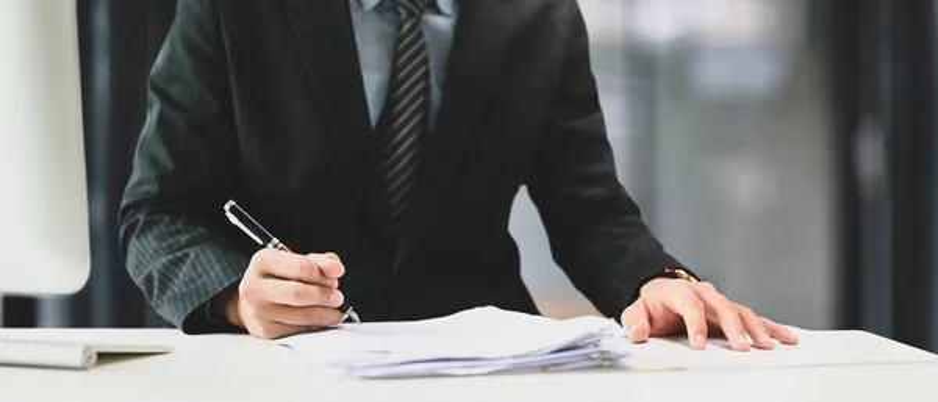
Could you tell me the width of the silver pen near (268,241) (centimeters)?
1.2 centimeters
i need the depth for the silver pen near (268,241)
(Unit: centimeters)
136.9 centimeters
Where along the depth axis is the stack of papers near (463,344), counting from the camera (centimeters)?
119.3 centimeters
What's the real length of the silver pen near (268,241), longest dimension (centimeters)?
14.8 centimeters
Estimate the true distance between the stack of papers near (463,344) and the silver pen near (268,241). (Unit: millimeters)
252 millimeters
